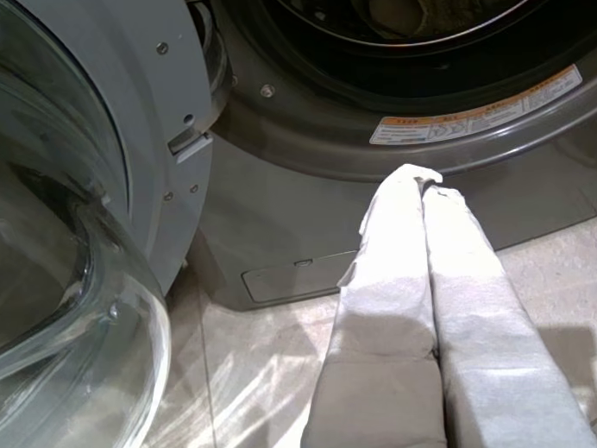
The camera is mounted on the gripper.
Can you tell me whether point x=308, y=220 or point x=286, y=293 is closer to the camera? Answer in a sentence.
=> Between point x=308, y=220 and point x=286, y=293, the one closer to the camera is point x=308, y=220.
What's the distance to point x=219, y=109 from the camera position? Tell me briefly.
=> By my estimate, point x=219, y=109 is 43.5 cm from the camera.
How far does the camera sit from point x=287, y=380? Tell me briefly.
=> The range from the camera to point x=287, y=380 is 79.8 cm.
